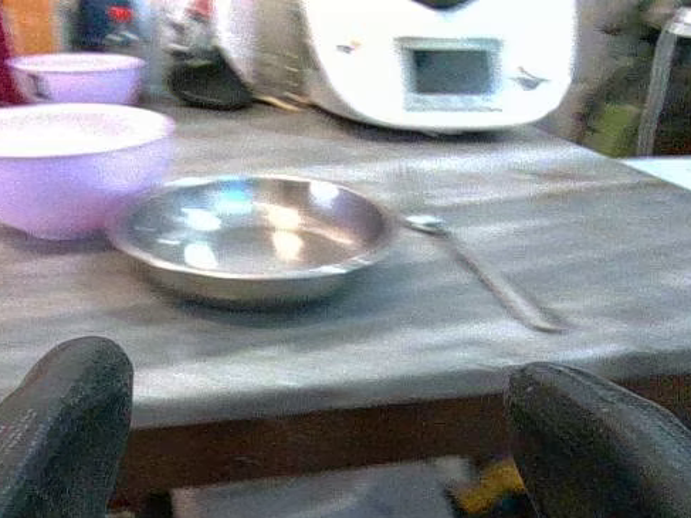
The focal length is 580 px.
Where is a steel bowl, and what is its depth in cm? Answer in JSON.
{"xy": [261, 240], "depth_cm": 36.0}
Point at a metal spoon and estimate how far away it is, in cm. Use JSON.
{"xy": [525, 311], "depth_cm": 30.8}
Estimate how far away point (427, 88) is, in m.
0.594
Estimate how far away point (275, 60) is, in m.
0.771
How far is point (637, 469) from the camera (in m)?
0.068
